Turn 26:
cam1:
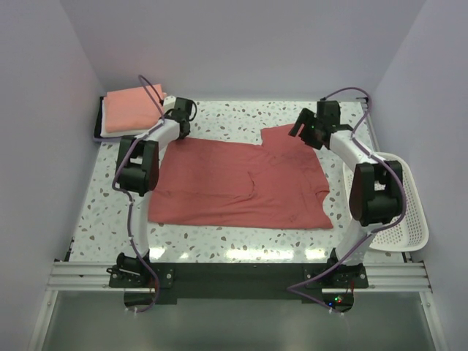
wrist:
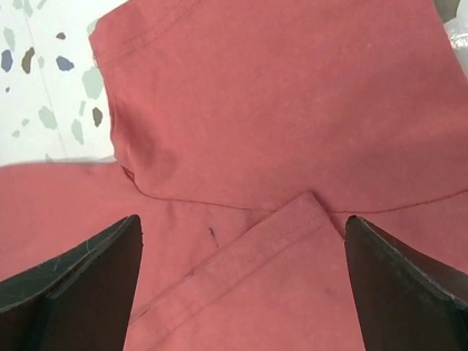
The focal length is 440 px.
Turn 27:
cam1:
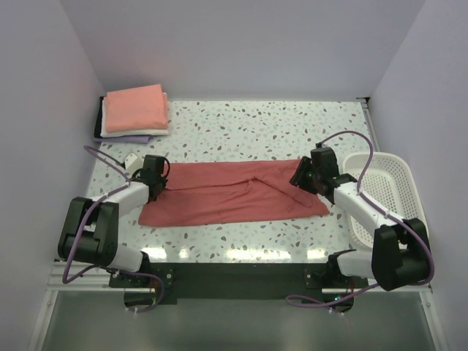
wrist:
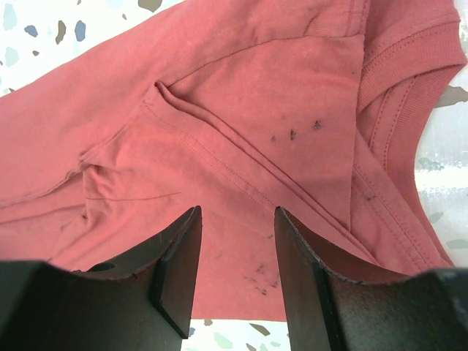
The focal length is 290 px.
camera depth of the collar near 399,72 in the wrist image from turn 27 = 15.0 centimeters
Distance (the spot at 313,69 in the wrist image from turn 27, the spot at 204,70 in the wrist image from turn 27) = 6.7 centimeters
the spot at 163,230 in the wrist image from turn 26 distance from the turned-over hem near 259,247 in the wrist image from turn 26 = 6.8 centimeters
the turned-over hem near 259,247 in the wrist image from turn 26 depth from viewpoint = 25.5 centimeters
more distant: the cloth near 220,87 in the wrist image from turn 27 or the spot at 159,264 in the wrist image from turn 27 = the cloth near 220,87 in the wrist image from turn 27
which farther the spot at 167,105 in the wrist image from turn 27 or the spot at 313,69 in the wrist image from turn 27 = the spot at 167,105 in the wrist image from turn 27
